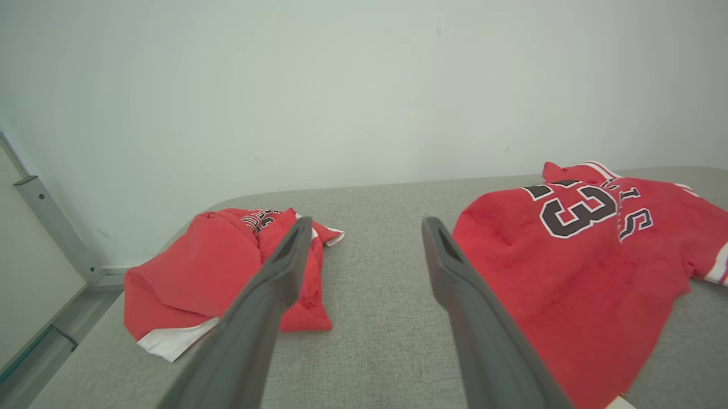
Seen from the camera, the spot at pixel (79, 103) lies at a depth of 21.6 inches.
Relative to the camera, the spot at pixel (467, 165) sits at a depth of 25.4 inches.
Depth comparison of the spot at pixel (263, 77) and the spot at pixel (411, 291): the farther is the spot at pixel (263, 77).
